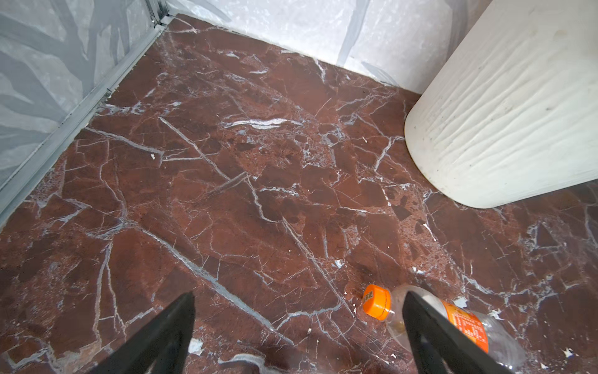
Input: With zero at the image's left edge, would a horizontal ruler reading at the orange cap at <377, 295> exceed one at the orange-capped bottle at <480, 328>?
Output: no
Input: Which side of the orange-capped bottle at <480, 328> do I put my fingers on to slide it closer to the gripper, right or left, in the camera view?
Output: right
